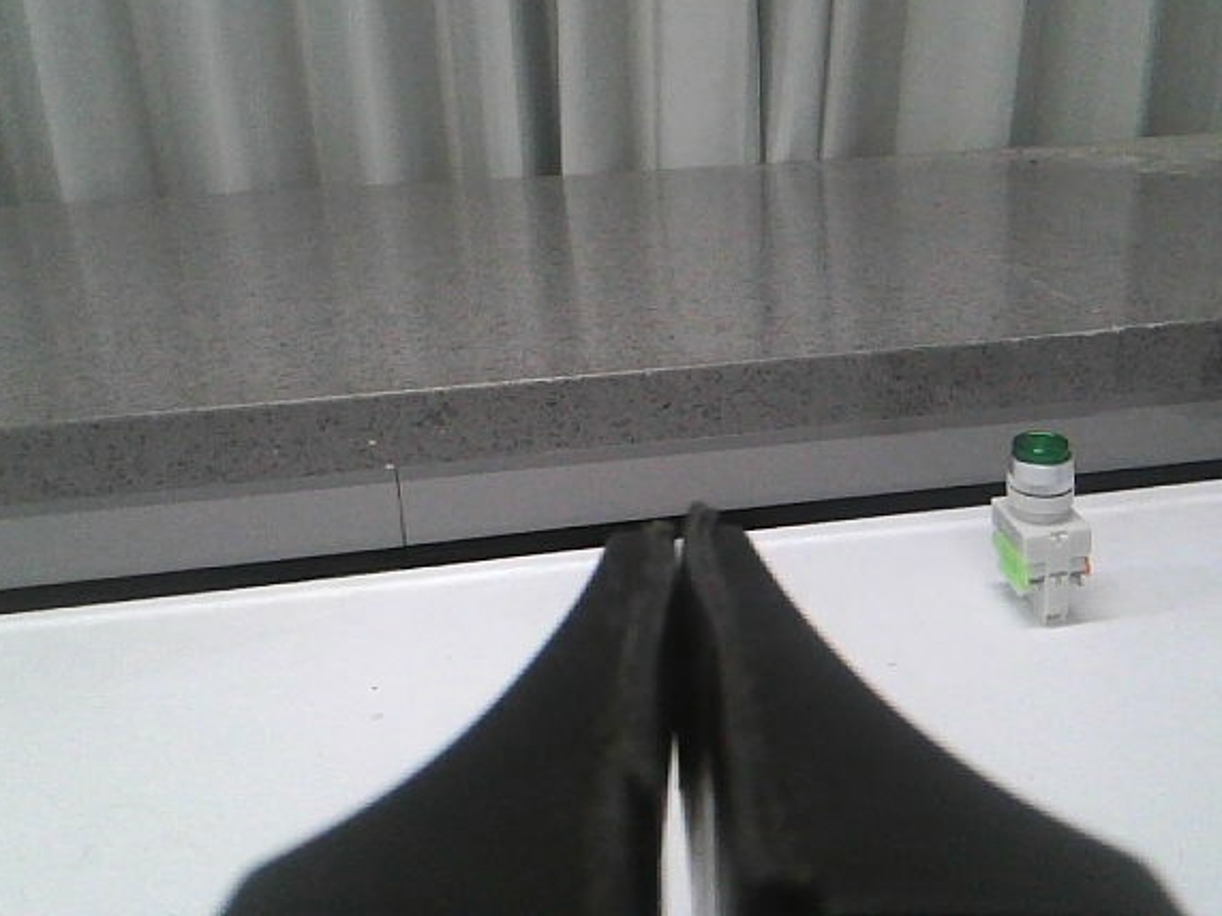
Operator: How long is the green-capped switch, as best you can tell, in inches? No need to be exact.
Robot: 3
Operator: Determine whether the green-capped switch is narrower than 3 inches. Write 1 for yes and 0 for no.
Robot: 1
Operator: Give me the depth of the green-capped switch. Report lengths in inches. No need to be exact.
Robot: 18
